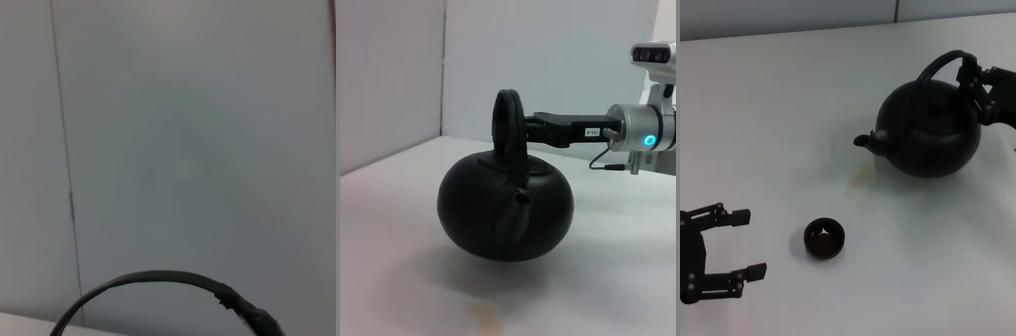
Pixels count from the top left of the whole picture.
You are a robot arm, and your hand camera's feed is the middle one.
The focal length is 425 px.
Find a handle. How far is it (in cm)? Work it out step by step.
Pixel: (508, 119)
Opposite edges: (508, 89), (510, 174)
Apparent span = √((510 - 508)² + (174 - 89)²) = 85 px
Physical span ≈ 7.3 cm
Depth = focal length · physical span / apparent span = 425 · 7.3 / 85 = 36.5 cm
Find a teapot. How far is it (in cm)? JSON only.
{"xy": [505, 206], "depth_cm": 35.1}
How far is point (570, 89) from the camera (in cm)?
81.6
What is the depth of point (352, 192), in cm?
57.2
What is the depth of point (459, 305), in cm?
37.6
